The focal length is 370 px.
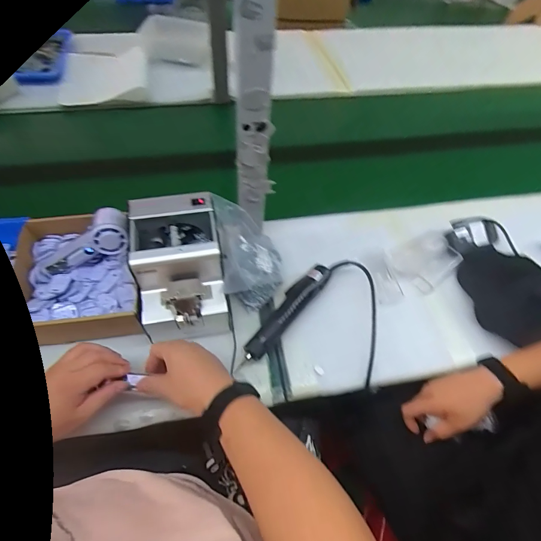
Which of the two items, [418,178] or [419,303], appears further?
[418,178]

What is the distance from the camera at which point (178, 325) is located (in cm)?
54.3

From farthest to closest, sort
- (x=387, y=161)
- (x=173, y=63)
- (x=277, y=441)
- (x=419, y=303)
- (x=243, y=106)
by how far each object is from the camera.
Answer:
(x=173, y=63), (x=387, y=161), (x=419, y=303), (x=243, y=106), (x=277, y=441)

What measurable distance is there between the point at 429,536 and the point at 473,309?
0.365 metres

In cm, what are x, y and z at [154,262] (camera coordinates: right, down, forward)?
(-15.9, -1.1, 50.0)

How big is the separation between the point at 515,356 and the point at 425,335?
0.427 feet

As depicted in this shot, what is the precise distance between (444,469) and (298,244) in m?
0.444

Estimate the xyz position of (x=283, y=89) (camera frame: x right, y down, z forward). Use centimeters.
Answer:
(4.3, -60.6, 122.5)

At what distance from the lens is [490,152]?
38.58 inches

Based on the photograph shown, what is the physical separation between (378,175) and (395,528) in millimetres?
764

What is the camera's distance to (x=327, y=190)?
97.4 centimetres

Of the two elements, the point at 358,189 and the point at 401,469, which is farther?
the point at 358,189

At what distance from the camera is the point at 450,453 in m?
0.564

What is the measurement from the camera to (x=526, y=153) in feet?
3.296

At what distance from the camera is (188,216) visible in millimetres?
545

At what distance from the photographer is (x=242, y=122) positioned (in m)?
0.487

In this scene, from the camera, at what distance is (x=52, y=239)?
24.55 inches

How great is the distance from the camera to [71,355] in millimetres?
461

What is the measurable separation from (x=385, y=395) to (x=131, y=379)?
0.393 metres

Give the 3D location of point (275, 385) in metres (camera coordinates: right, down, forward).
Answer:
(0.008, 0.175, 0.559)

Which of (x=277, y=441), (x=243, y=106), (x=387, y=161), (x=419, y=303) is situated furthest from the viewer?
(x=387, y=161)

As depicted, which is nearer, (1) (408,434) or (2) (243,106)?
(2) (243,106)

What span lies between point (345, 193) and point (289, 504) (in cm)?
78.9
